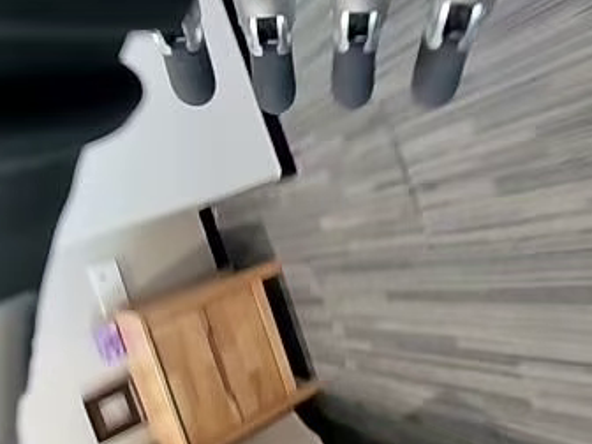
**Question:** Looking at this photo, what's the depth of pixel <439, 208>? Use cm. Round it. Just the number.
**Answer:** 97

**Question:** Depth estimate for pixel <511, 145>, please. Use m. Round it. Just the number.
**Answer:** 0.81

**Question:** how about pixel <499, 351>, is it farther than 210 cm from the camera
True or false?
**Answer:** False.

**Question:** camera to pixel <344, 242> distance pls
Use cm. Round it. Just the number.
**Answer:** 123

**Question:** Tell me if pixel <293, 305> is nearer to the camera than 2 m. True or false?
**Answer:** True.

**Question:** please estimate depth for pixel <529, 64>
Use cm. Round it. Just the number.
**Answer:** 75

